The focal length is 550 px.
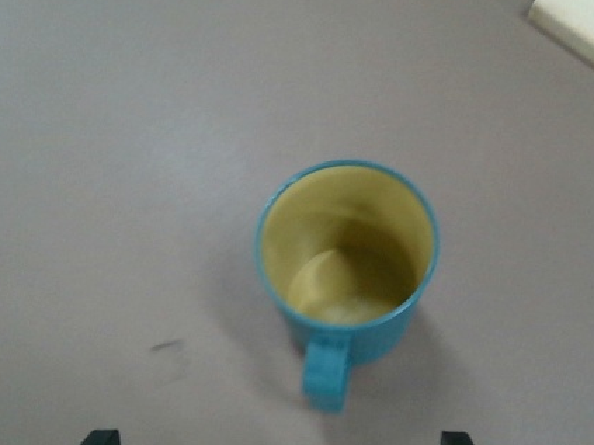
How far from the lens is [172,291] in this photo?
13.39 inches

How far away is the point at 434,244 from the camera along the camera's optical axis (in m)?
0.236

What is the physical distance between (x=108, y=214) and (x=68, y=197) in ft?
0.111

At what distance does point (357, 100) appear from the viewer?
0.393 m

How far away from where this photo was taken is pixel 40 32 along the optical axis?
17.72 inches

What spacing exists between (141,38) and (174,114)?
0.269ft

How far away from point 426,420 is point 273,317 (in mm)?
106

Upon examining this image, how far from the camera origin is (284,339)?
12.60 inches

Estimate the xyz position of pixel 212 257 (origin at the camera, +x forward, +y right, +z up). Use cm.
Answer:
(34.8, -5.3, -2.3)

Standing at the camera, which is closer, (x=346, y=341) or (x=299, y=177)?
(x=346, y=341)

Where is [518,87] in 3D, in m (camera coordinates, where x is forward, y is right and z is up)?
(0.385, 0.157, 0.095)

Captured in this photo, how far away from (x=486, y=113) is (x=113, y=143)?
10.37 inches

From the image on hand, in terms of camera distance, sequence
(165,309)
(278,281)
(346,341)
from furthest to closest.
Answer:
(165,309), (278,281), (346,341)

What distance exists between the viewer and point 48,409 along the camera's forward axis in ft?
1.029

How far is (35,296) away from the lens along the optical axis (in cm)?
34.6

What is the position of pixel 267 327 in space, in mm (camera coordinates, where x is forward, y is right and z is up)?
(324, -18, -63)

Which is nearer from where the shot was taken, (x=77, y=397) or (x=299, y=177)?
(x=299, y=177)

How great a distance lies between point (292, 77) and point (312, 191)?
0.163 meters

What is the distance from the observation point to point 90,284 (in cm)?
34.7

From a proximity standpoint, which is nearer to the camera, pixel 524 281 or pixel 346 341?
pixel 346 341

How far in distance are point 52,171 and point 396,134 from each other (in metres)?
0.241

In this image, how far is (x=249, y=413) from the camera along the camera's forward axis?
302 mm

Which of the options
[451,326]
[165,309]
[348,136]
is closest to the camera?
[451,326]
